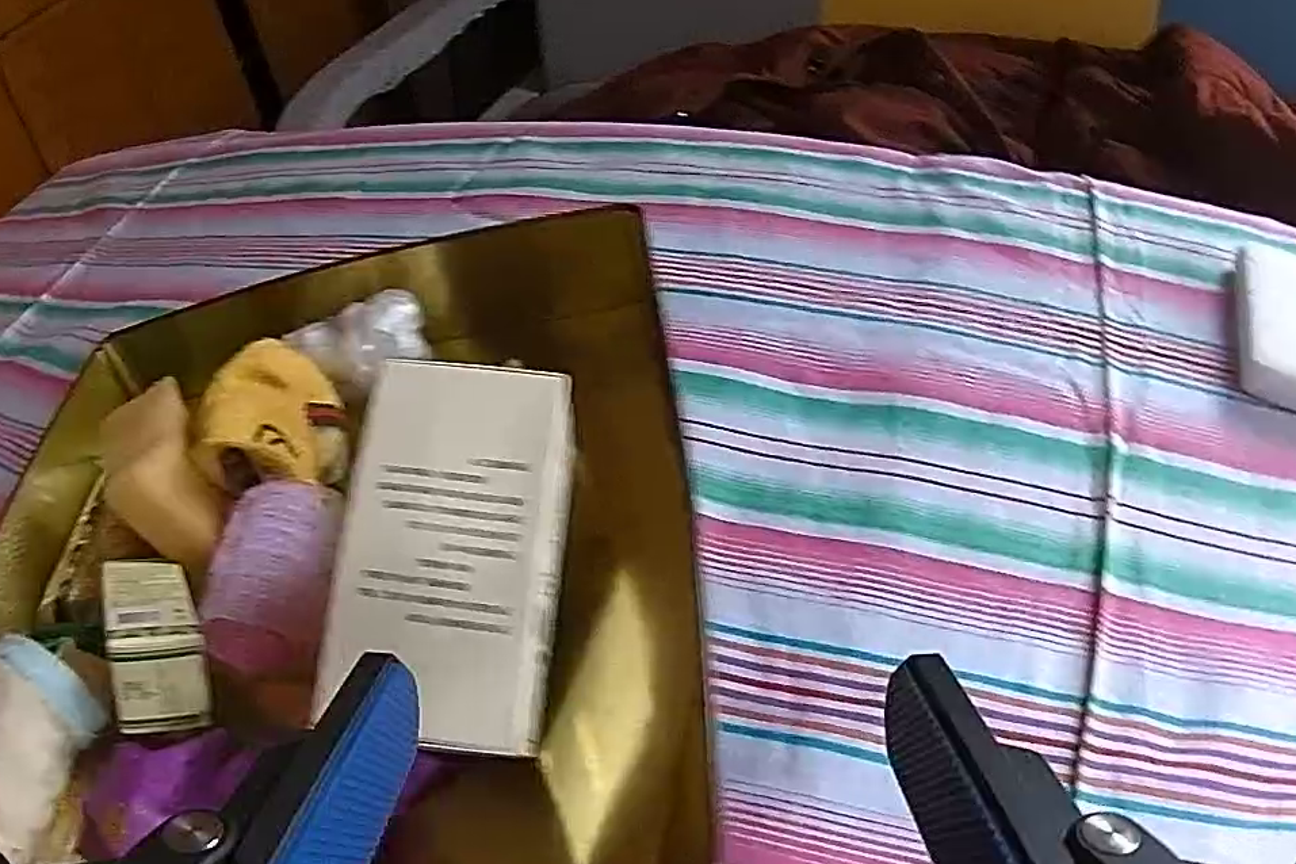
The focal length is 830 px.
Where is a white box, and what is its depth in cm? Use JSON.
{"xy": [461, 480], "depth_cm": 20.2}
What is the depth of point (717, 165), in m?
0.440
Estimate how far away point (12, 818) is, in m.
0.175
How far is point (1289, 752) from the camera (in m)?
0.188
